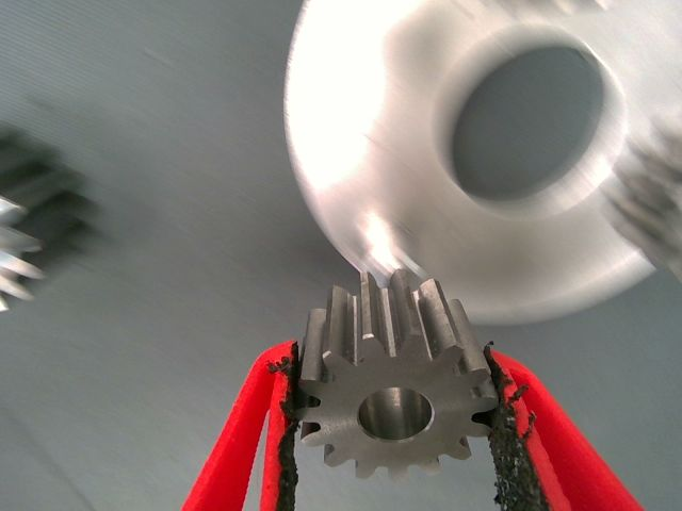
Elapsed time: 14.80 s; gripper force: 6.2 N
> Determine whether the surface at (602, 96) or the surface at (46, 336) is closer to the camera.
The surface at (602, 96)
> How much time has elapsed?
14.80 s
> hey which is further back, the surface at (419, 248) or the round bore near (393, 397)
The surface at (419, 248)
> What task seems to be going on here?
Gripping and moving a metal part
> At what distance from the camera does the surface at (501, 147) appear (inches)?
5.3 inches
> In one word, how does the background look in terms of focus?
Blurry
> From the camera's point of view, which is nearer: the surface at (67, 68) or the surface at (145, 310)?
The surface at (67, 68)
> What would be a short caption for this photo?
Red gripper holding a small metal gear
